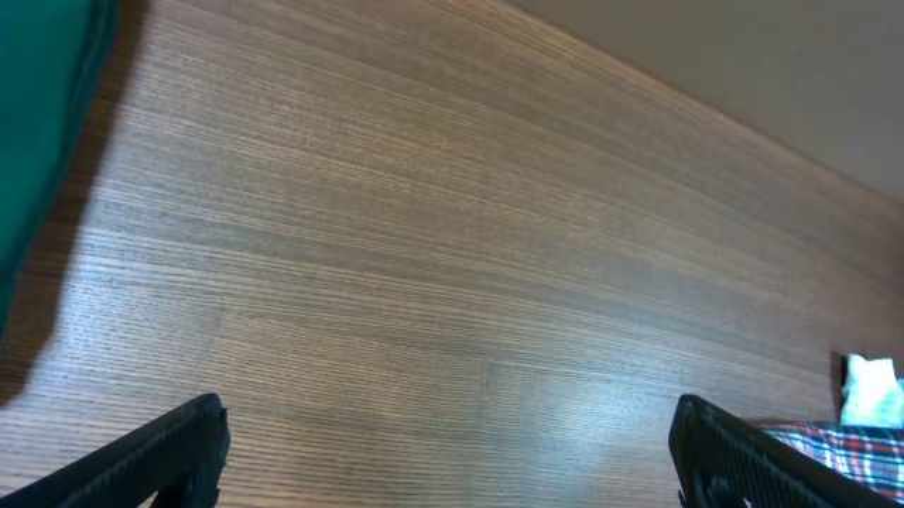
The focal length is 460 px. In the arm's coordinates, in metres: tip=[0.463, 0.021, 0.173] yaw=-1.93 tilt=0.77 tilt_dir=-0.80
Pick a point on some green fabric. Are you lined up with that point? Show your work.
Green fabric: at (54, 30)
Where the gripper would land if lowered vertically: (326, 378)
Gap right in the picture ~ -0.139 m
Gap up in the picture ~ 0.156 m
Picture right, in the arm's axes = (cos(yaw), sin(yaw)) = (cos(-1.93), sin(-1.93)) = (-0.352, -0.936)
Picture up, in the arm's axes = (-sin(yaw), cos(yaw)) = (0.936, -0.352)
Move = gap right * picture right + gap up * picture up = -0.139 * (-0.352, -0.936) + 0.156 * (0.936, -0.352) = (0.195, 0.075) m
Goal = tip + move = (0.463, 0.021) + (0.195, 0.075) = (0.658, 0.096) m
Length of the move = sqrt(0.195**2 + 0.075**2) = 0.209 m
Lined up (within 0.02 m)? 0.209 >= 0.02, so no
